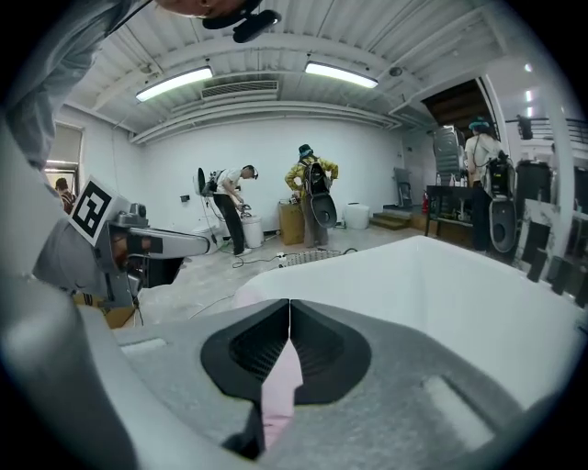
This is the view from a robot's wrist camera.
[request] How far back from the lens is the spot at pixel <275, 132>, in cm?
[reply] Its depth is about 246.8 cm.
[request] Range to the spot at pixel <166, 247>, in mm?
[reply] That's 140 mm.
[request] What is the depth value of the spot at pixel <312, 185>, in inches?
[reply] 68.7 in.
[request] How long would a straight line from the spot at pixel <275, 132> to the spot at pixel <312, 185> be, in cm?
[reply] Around 170.7 cm, point to point.
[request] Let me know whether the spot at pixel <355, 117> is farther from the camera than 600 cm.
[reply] no
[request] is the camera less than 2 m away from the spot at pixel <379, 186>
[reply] no
